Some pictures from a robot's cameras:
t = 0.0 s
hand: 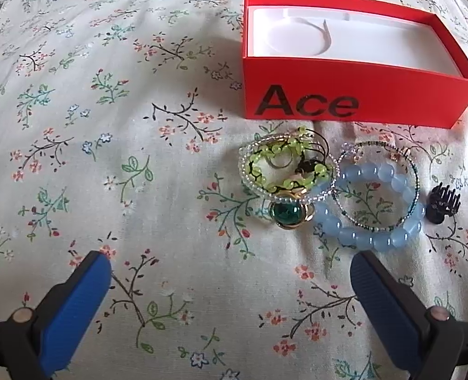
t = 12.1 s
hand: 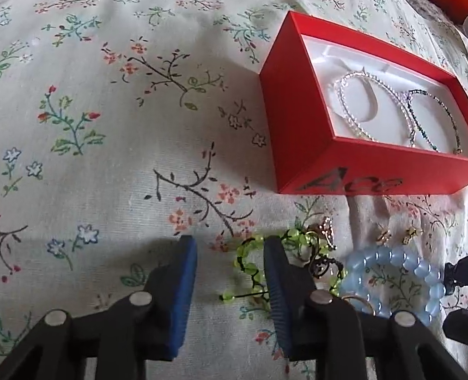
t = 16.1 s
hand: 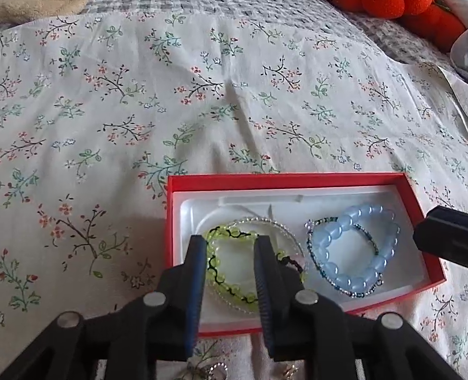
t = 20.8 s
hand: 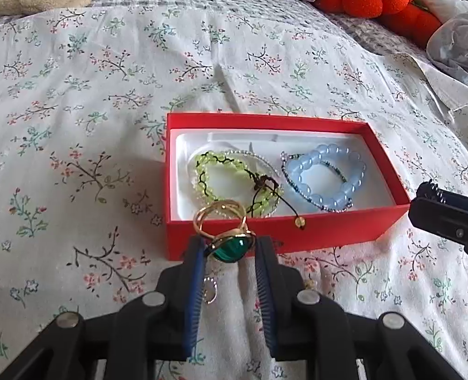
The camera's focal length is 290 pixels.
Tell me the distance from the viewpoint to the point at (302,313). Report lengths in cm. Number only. 7.3
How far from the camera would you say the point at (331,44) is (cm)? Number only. 43.2
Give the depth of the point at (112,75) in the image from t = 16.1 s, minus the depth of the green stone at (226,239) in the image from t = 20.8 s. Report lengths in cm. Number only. 17.6
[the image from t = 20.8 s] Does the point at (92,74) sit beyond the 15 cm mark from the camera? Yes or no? Yes.
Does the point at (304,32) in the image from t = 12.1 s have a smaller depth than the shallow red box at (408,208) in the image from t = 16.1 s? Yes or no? Yes.
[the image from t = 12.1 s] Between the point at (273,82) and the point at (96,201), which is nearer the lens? point at (96,201)
